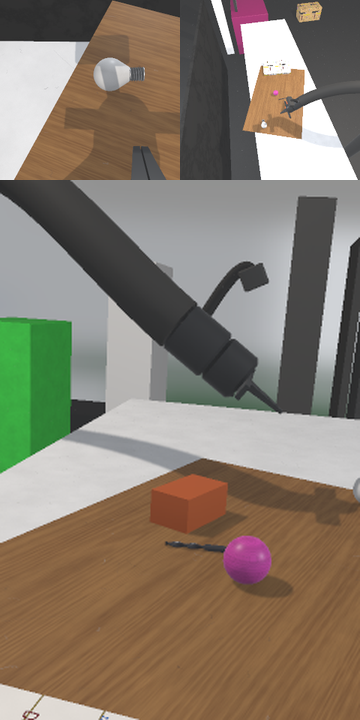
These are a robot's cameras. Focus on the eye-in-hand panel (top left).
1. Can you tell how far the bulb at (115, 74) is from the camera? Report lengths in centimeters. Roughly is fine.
I'd estimate 25 cm.
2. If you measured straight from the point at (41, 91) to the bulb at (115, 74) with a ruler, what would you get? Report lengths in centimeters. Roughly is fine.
They're about 10 cm apart.
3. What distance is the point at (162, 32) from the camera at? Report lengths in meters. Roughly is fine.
Roughly 0.32 m.
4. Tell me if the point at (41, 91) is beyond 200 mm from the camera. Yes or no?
Yes
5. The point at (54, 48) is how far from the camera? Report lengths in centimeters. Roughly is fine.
Depth: 32 cm.
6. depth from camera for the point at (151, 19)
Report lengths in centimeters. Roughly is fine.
About 34 cm.
